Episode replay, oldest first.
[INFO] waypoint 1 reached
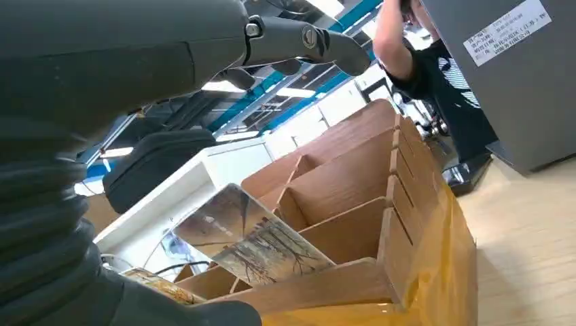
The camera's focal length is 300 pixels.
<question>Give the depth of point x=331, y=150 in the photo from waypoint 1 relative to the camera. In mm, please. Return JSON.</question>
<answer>{"value_mm": 272}</answer>
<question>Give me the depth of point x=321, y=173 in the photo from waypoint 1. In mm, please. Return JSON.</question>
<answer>{"value_mm": 251}</answer>
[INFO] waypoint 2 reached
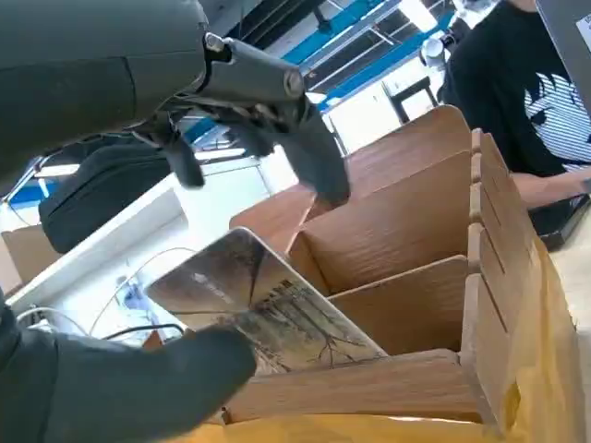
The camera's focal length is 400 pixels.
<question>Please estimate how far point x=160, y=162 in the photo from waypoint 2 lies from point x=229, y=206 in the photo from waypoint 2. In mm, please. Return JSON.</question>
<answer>{"value_mm": 174}</answer>
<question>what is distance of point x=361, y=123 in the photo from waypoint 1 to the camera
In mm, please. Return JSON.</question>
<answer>{"value_mm": 252}</answer>
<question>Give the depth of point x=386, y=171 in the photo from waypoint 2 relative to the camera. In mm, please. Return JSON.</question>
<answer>{"value_mm": 249}</answer>
